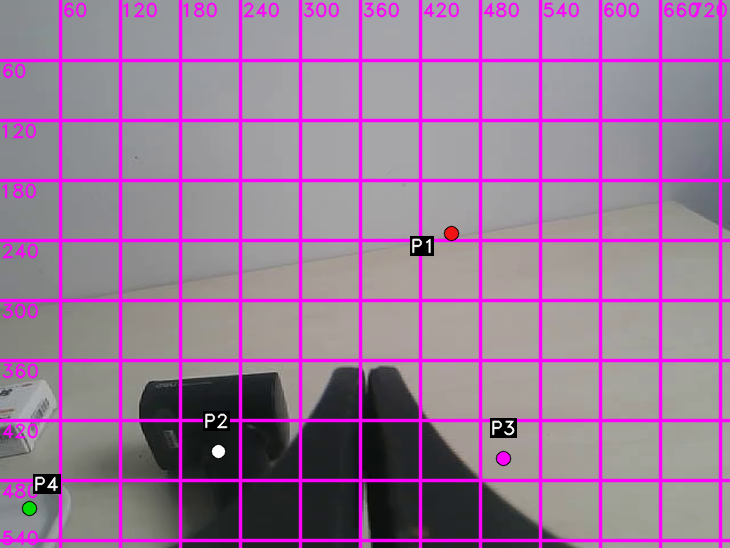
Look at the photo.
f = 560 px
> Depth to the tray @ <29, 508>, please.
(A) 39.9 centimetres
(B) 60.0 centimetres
A
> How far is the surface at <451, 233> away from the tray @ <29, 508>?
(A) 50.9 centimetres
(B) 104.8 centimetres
A
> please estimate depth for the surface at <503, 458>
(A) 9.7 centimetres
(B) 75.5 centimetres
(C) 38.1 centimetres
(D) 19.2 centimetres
C
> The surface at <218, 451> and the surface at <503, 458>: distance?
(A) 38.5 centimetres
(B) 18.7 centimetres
B
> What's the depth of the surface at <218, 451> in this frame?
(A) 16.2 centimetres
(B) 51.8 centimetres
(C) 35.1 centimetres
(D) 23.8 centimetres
C
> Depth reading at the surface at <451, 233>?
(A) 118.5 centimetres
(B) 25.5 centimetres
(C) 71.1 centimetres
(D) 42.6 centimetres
C
